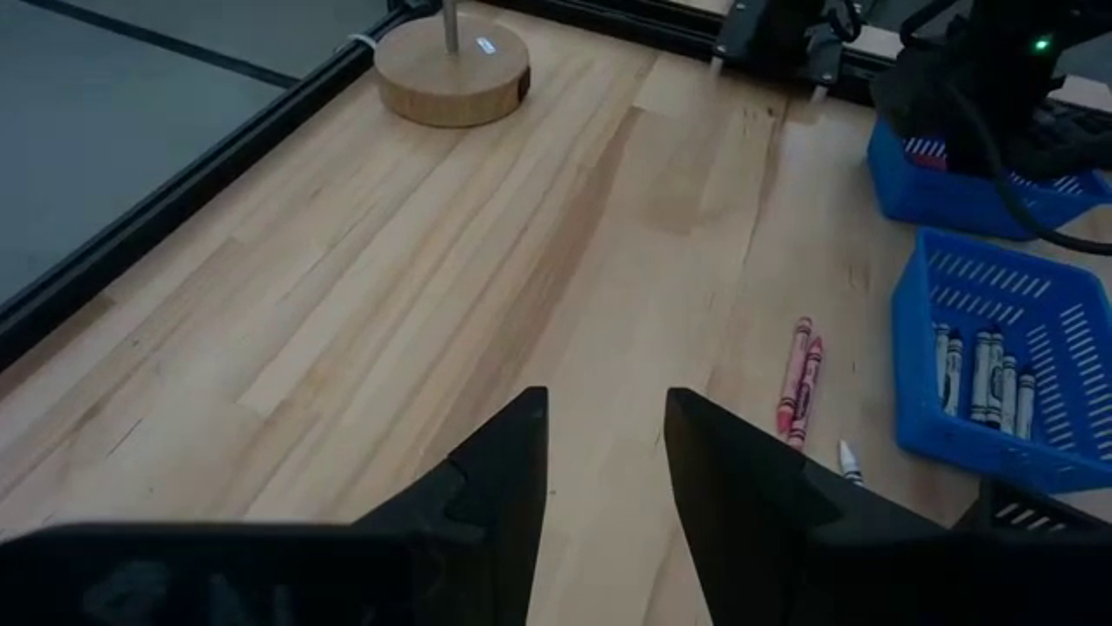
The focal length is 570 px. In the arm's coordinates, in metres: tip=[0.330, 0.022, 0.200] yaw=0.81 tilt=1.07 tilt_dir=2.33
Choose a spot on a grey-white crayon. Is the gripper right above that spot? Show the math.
Grey-white crayon: at (1010, 379)
Where the gripper would land: below the picture
Gap right in the picture ≈ 0.300 m
Gap up in the picture ≈ 0.152 m
Picture right, in the arm's axes = (cos(yaw), sin(yaw)) = (cos(0.81), sin(0.81)) = (0.689, 0.724)
Picture up, in the arm's axes = (-sin(yaw), cos(yaw)) = (-0.724, 0.689)
Move = gap right · picture right + gap up · picture up = 0.300 · (0.689, 0.724) + 0.152 · (-0.724, 0.689) = (0.097, 0.322) m
New position = tip + move = (0.330, 0.022) + (0.097, 0.322) = (0.427, 0.344) m
Distance to move = √(0.097² + 0.322²) = 0.336 m
Lined up (within 0.02 m)? 0.336 ≥ 0.02, so no
